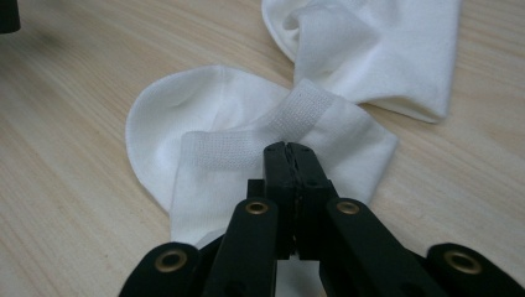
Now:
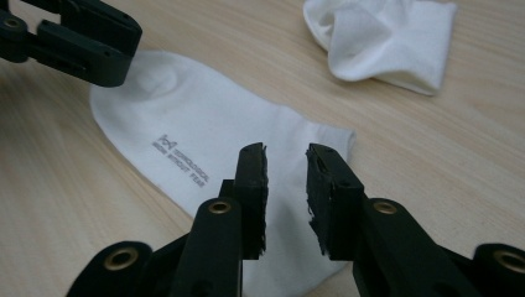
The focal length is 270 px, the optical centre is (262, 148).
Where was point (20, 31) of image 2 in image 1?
moved
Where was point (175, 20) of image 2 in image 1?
[103, 25]
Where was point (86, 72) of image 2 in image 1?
moved
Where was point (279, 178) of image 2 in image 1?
hidden
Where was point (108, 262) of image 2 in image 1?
on the gripper
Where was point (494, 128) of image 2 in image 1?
[521, 168]
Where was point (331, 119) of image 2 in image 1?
hidden
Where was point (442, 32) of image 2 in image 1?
[447, 33]
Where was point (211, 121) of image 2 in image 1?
[141, 176]
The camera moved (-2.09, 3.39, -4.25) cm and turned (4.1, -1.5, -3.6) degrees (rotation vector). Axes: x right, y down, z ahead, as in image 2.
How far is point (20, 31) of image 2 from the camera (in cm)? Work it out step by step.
Same point in image 1: it moved, so can't triangulate
Depth ≈ 12.0 cm
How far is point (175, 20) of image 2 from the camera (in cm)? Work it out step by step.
Same point in image 1: (103, 25)
Lens distortion: small
With the camera's turn undone = (103, 25) rotated by (-4.1, 1.5, 3.6) degrees = (124, 40)
Disparity in x = 124 - 175 = -51 px
Pixels from centre = 124 - 262 = -138 px
Depth = (focal length * move right - pixels from centre * move ahead) / disparity = (270 * (-2.09) - (-138) * (-4.25)) / (-51) = (-564.3 - 586.5) / (-51) = -1150.8 / (-51) = 22.6 cm
